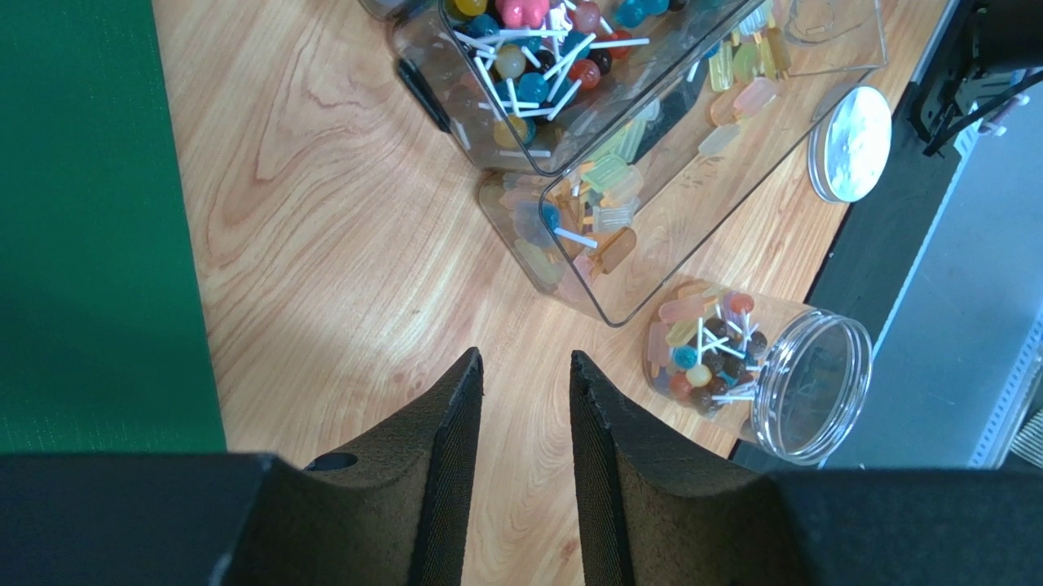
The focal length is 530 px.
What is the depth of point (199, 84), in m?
0.197
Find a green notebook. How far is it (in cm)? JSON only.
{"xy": [107, 373], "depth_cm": 19.7}
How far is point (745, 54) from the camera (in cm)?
31.8
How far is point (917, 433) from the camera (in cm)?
57.0
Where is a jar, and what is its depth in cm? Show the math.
Pixel: (759, 359)
Edges: (734, 433), (777, 299)
Apparent span = √((777 - 734)² + (433 - 299)²) = 141 px
Physical span ≈ 8.0 cm
Depth = focal length · physical span / apparent span = 530 · 8.0 / 141 = 30.1 cm
